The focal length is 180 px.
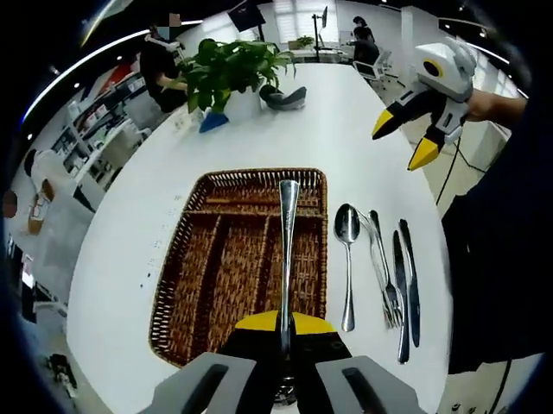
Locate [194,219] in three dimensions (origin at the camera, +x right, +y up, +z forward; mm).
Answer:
(-170, 6, 308)

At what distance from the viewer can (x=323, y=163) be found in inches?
15.12

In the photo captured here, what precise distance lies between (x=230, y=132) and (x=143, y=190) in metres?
0.345

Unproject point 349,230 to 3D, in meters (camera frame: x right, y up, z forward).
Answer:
(0.099, -0.013, 0.276)

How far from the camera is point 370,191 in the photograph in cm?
33.1

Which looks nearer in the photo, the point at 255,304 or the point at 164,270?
the point at 255,304

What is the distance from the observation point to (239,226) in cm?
31.1

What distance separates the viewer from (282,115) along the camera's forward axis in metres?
0.536

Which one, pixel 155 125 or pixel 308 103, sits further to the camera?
pixel 155 125

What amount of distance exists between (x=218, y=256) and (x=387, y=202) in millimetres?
322

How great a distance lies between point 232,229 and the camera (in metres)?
0.312

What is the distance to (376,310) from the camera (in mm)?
220

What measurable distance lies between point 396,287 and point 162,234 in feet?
1.535

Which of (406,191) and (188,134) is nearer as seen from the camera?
(406,191)

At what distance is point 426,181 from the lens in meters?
0.329

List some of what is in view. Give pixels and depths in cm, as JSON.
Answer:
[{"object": "basket", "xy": [217, 285], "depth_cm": 26.2}]

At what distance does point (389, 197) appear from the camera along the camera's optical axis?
1.043 ft

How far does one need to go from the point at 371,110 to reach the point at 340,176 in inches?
15.74
